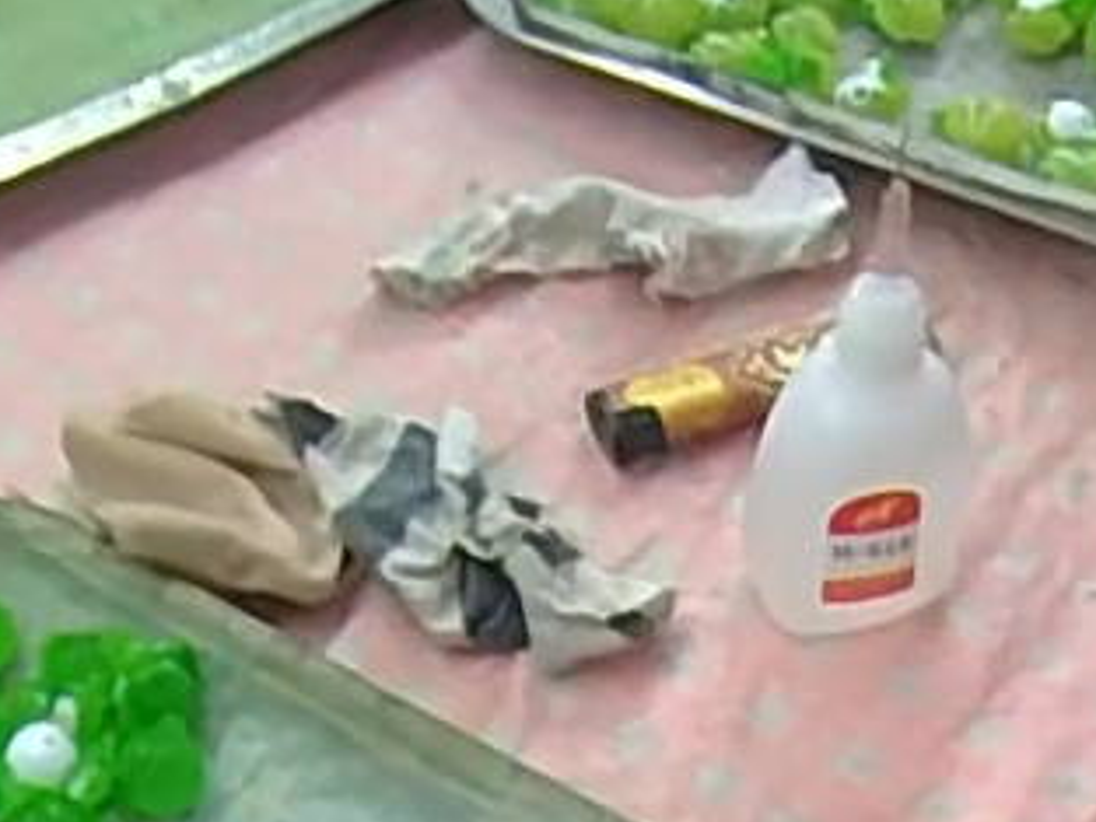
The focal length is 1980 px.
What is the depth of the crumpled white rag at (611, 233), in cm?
46.4
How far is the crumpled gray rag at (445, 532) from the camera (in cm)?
40.4
